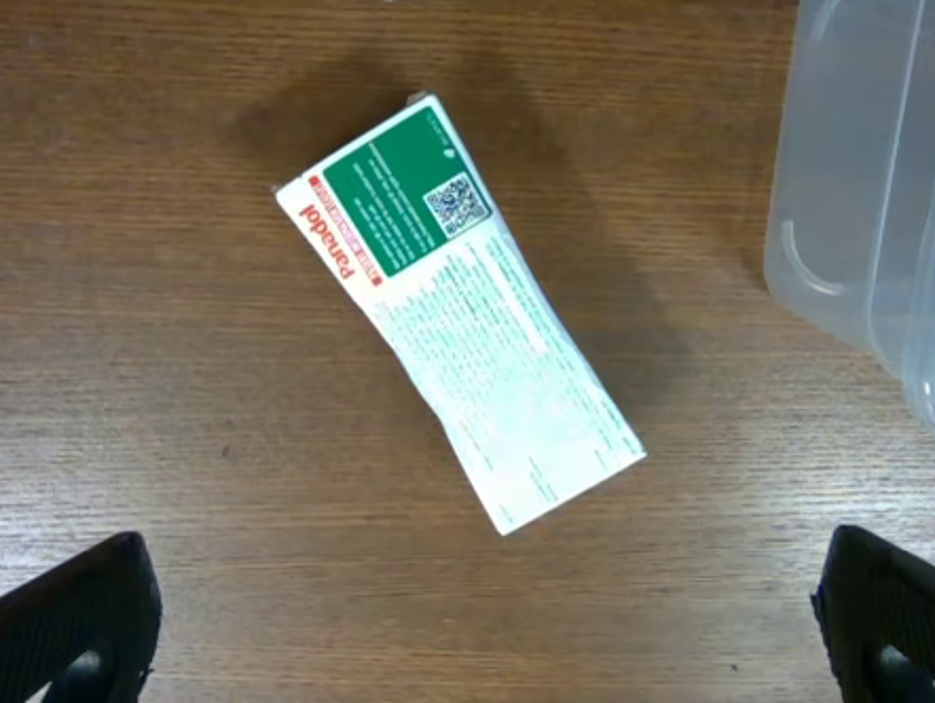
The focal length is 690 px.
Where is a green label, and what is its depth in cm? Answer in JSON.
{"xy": [405, 187], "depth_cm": 18.5}
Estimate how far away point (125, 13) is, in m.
0.198
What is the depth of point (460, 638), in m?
0.249
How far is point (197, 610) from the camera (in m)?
0.241
